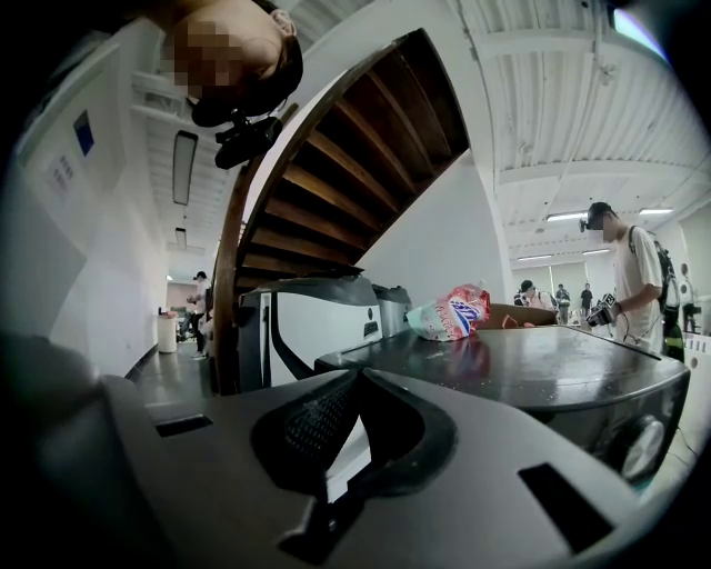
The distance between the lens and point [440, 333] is 0.46 meters.
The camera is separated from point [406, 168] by 1.52 meters.
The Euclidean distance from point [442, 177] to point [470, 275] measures 1.15 meters.
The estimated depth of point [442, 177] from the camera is 1.62 meters.
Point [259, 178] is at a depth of 1.26 meters.
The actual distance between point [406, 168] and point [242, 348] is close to 2.04 meters.
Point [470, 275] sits 1.47 meters from the camera.
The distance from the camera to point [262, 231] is 1.31 meters.
